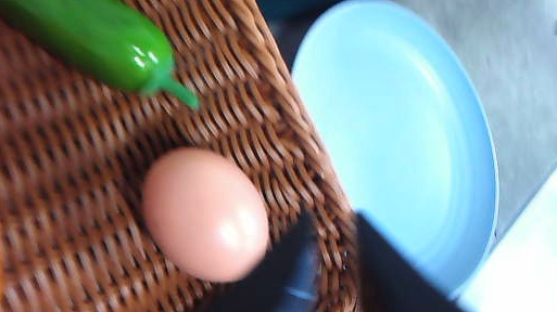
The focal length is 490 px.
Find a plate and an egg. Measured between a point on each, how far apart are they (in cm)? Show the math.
Plate: pixel (389, 94), depth ≈ 36.3 cm
Egg: pixel (203, 210), depth ≈ 19.6 cm
Difference in the image plane ≈ 10.3 cm
Depth difference = 36.3 − 19.6 = 16.7 cm
Straight-line distance = √(difference in the image plane² + depth difference²) = √(10.3² + 16.7²) = 19.6 cm
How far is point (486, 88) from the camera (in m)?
0.463
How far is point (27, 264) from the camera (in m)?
0.184
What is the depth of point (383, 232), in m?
0.323
